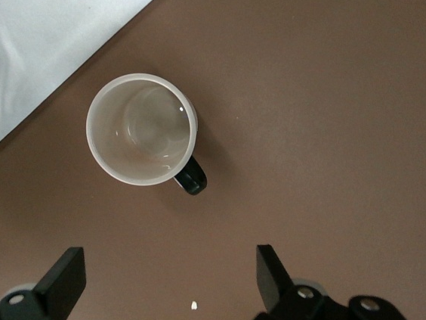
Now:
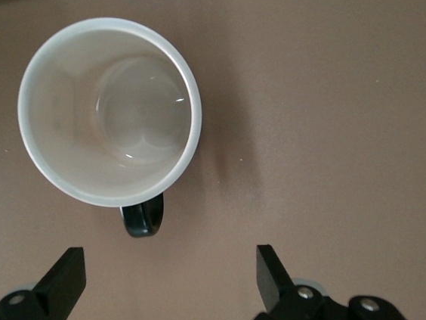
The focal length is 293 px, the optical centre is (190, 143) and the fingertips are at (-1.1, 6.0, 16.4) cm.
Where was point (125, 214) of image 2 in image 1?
[179, 181]
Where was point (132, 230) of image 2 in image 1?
[189, 190]
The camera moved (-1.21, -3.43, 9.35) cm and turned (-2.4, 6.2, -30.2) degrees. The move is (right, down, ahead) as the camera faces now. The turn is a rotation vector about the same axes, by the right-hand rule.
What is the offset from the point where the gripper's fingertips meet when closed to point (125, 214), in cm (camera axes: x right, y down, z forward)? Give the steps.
Same point in image 1: (179, 181)
Lens distortion: small
Without the rotation = (179, 181) rotated by (2.4, -6.2, 30.2) degrees = (134, 151)
Parallax in y = 151 - 214 = -63 px
Pixels from centre = 151 - 143 = 8 px
Depth = (focal length * move down - pixels from centre * move ahead) / parallax = (293 * (-3.43) - 8 * 9.35) / (-63) = (-1004.99 - 74.8) / (-63) = -1079.79 / (-63) = 17.1 cm
Right of the camera = (x - centre x) * depth / focal length = (125 - 190) * 17.1 / 293 = -3.8 cm
Down from the camera = (y - centre y) * depth / focal length = (214 - 143) * 17.1 / 293 = 4.1 cm
Offset = (right, down, depth) - fingertips = (-3.8, 4.1, 17.1) - (-1.1, 6.0, 16.4) = (-2.7, -1.9, 0.7) cm
Would closing now pinch that exact spot? maybe
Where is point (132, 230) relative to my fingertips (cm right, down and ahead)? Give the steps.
Same point in image 1: (189, 190)
Lens distortion: small
Without the rotation = (189, 190) rotated by (2.4, -6.2, 30.2) degrees = (138, 163)
Parallax in y = 163 - 230 = -67 px
Pixels from centre = 163 - 143 = 20 px
Depth = (focal length * move down - pixels from centre * move ahead) / parallax = (293 * (-3.43) - 20 * 9.35) / (-67) = (-1004.99 - 187) / (-67) = -1191.99 / (-67) = 17.8 cm
Right of the camera = (x - centre x) * depth / focal length = (132 - 190) * 17.8 / 293 = -3.5 cm
Down from the camera = (y - centre y) * depth / focal length = (230 - 143) * 17.8 / 293 = 5.3 cm
Offset = (right, down, depth) - fingertips = (-3.5, 5.3, 17.8) - (-1.1, 6.0, 16.4) = (-2.4, -0.7, 1.4) cm
Would closing now pinch that exact spot? no
